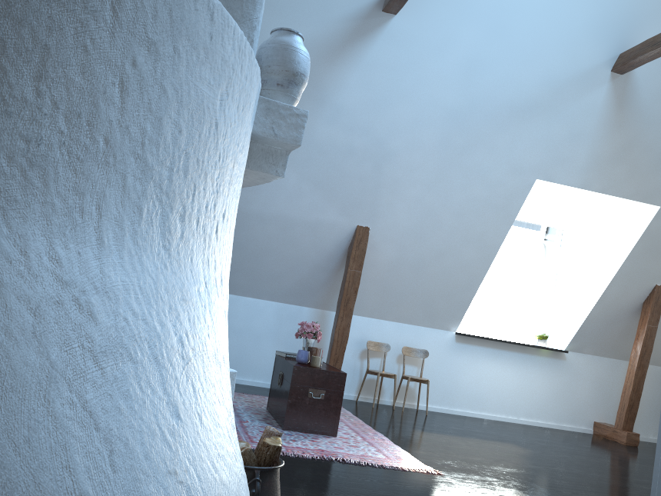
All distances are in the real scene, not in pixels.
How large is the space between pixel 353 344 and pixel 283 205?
193cm

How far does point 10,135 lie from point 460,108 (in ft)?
18.4

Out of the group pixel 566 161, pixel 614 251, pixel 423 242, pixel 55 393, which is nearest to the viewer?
pixel 55 393

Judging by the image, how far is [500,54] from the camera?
6.06m

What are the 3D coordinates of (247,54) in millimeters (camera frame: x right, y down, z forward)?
(-221, -512, 1805)

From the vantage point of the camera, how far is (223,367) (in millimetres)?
1694

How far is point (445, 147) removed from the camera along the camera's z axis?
21.6ft

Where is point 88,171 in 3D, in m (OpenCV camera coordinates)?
(-0.44, -0.14, 1.25)

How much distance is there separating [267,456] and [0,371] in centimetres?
179

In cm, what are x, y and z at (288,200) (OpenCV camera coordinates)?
(-42, -48, 682)

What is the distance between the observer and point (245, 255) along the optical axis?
7198 millimetres

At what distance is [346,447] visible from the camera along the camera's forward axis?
4854mm

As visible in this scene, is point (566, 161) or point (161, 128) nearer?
point (161, 128)

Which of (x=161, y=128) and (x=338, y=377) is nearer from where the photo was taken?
(x=161, y=128)

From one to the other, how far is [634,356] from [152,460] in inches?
310

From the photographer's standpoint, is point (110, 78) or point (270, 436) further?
point (270, 436)

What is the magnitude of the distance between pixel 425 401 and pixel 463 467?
3113 mm

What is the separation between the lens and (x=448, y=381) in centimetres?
802

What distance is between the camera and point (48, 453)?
96cm

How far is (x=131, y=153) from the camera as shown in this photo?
1.35 meters

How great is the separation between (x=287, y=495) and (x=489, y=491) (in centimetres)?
151

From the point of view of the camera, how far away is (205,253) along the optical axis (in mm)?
1673

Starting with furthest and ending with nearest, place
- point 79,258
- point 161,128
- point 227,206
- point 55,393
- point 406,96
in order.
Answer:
point 406,96
point 227,206
point 161,128
point 79,258
point 55,393
